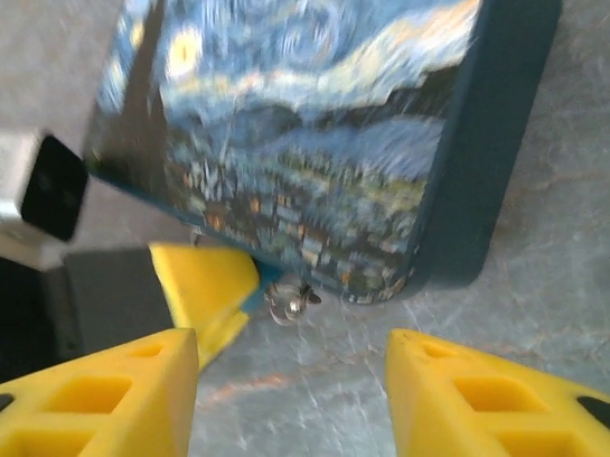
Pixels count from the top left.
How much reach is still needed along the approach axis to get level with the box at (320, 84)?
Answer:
Approximately 0.062 m.
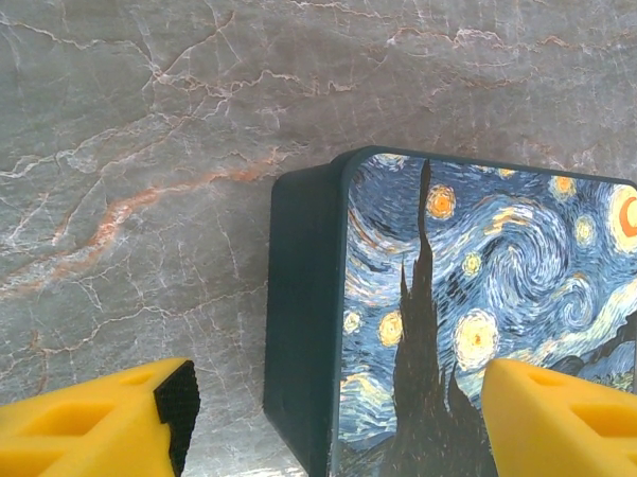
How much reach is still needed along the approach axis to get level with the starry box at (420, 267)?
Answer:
Approximately 0.054 m.
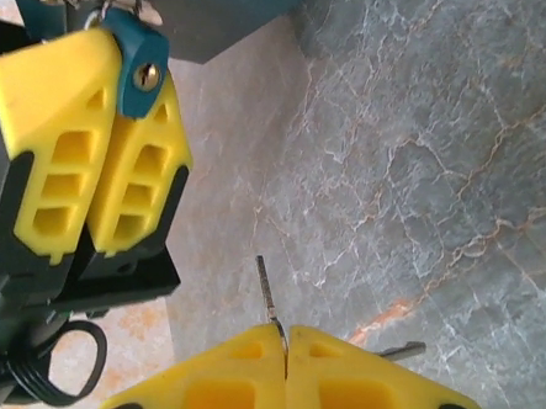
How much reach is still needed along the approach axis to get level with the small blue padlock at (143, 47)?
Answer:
Approximately 0.060 m.
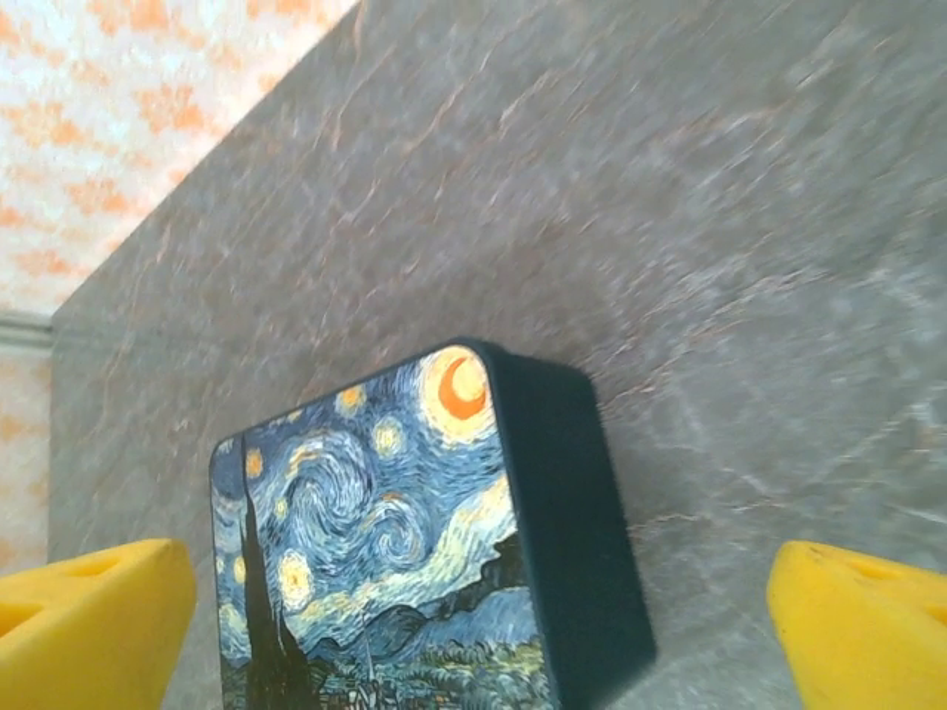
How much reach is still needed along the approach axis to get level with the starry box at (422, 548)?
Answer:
Approximately 0.075 m.
